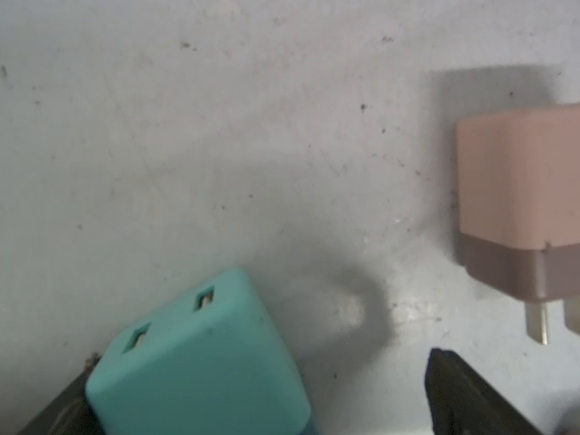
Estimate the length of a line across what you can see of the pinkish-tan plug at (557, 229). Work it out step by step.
Real span ~ 5.8 cm
Edges: (545, 108), (567, 327)
Span in the image = sqrt((567 - 545)**2 + (327 - 108)**2) = 220 px
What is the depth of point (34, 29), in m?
0.085
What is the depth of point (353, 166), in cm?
9.8
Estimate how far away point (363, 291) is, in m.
0.103
